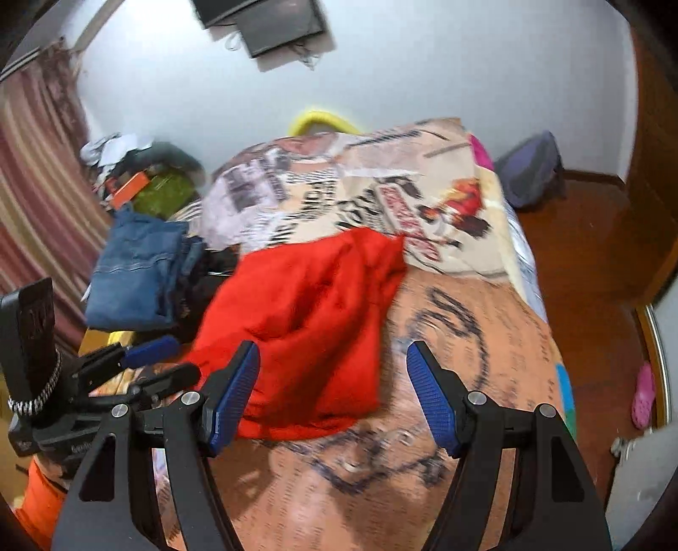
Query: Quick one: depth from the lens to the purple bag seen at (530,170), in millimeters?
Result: Roughly 896 mm.
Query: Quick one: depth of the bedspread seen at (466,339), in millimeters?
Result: Roughly 245 mm.
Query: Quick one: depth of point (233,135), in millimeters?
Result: Roughly 1352 mm.
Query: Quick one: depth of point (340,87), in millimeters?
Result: Roughly 1069 mm.
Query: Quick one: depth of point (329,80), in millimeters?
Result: Roughly 1046 mm.
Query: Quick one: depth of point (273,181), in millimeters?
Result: Roughly 648 mm.
